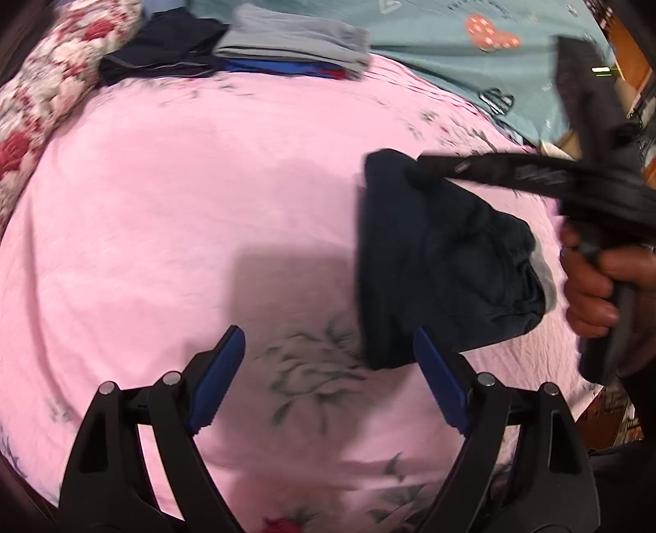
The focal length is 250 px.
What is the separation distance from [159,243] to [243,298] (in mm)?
86

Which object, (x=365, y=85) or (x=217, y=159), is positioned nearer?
(x=217, y=159)

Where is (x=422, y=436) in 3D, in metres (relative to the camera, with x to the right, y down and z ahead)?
(0.074, 0.137, 0.151)

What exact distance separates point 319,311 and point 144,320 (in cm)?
13.3

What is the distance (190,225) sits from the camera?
18.6 cm

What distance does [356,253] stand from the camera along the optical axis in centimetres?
21.9

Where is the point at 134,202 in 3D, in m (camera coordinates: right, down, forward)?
(-0.178, -0.054, 0.177)

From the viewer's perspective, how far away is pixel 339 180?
0.255 m

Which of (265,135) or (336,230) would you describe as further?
(265,135)

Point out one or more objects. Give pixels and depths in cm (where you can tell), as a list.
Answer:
- red floral quilt roll [46,94]
- pink bedsheet [184,213]: 18.9 cm
- teal blanket [471,65]

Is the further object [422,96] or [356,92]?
[422,96]

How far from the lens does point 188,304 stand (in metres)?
0.160

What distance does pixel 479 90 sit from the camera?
489mm

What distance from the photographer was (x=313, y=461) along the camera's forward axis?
12.6 cm

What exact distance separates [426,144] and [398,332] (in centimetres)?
32.1

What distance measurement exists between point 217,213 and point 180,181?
2.25 inches

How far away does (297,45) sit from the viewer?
0.934ft

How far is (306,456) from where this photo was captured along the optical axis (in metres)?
0.128
